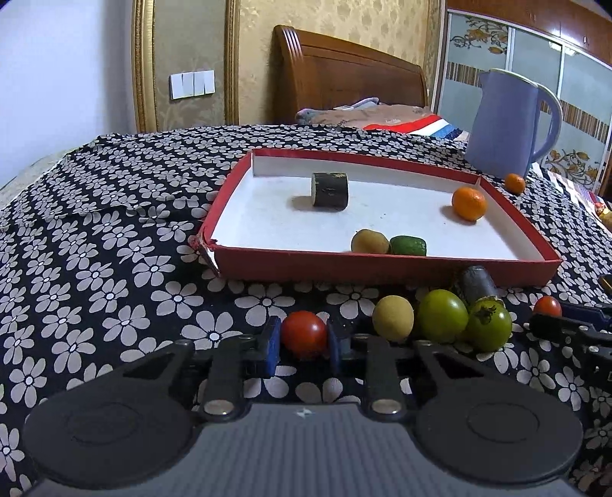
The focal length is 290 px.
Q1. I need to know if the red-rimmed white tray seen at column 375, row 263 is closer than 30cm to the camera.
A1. Yes.

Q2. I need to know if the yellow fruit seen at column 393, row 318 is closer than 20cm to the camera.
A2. Yes.

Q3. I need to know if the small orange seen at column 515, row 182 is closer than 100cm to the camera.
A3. Yes.

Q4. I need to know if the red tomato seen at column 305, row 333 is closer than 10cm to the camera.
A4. No.

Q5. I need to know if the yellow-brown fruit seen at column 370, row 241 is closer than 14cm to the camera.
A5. No.

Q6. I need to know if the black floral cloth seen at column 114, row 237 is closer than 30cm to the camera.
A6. Yes.

